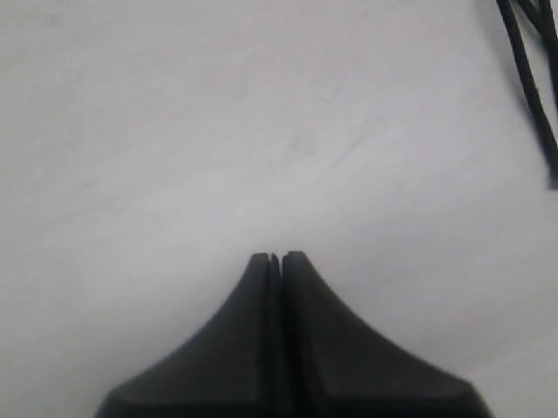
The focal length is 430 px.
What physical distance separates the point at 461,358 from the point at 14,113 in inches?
12.33

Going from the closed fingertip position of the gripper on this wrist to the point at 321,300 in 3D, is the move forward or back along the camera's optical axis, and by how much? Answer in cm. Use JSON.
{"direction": "back", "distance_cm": 3.1}

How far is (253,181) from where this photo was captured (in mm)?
269

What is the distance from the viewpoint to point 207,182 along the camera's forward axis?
0.880 feet

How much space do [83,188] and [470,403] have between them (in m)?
0.258

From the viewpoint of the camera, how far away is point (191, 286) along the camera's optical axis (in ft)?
0.857

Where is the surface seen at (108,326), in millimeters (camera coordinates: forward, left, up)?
(258, 100, -81)

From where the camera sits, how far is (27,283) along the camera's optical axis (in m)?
0.260

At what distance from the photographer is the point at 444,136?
10.80 inches

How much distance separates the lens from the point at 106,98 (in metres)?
0.272

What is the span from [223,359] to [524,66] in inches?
11.26

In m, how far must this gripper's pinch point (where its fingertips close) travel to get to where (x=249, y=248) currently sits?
0.146

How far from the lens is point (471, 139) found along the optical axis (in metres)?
0.274

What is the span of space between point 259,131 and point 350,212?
0.078m

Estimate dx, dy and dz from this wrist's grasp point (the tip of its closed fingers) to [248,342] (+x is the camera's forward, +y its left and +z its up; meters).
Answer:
(-0.048, 0.006, 0.006)

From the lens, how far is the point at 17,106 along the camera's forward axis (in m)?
0.272

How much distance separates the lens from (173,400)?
0.052m

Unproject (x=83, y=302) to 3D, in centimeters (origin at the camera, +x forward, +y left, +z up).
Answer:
(25.9, 11.6, -6.8)

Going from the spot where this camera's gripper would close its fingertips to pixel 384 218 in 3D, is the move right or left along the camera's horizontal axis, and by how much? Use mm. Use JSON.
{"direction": "right", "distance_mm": 65}

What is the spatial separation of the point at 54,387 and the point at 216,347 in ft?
0.775

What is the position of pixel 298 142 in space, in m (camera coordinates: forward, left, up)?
(0.273, -0.014, 0.030)

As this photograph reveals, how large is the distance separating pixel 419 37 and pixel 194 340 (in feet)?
0.867
